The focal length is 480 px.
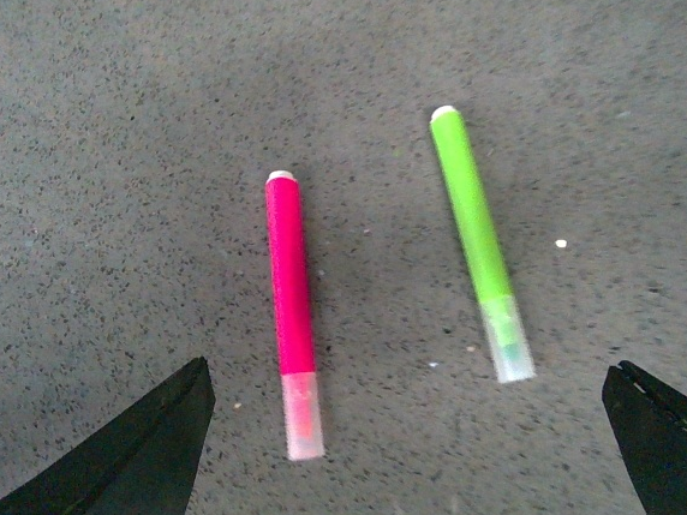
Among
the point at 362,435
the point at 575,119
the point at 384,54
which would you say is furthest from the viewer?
the point at 384,54

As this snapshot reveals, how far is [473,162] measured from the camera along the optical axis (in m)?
0.22

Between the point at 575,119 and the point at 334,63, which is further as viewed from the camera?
the point at 334,63

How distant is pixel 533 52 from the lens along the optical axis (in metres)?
0.24

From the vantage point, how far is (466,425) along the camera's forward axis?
7.77 inches

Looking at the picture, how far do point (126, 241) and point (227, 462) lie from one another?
4.70 inches

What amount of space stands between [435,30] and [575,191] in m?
0.11

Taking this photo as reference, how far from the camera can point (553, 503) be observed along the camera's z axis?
7.29 inches

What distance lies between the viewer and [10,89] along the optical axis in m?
0.28

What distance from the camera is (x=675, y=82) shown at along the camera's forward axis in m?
0.23

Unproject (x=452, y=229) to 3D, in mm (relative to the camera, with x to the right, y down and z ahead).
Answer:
(51, -13, 221)

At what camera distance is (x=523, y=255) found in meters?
0.21

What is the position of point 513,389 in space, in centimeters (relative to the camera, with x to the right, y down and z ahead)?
(7.2, 5.6, 19.9)

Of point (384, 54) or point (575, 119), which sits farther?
point (384, 54)

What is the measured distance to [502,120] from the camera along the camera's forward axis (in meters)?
0.23

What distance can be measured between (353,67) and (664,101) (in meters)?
0.15

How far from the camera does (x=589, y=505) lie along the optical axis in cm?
18.3

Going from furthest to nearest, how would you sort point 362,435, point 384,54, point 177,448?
1. point 384,54
2. point 362,435
3. point 177,448

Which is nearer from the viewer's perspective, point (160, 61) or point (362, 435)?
point (362, 435)

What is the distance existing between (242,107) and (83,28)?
11.7 centimetres

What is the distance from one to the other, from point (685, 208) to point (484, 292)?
10.1 cm

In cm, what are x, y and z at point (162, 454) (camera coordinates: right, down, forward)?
(-3.1, 3.3, 8.1)

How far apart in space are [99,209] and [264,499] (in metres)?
0.17
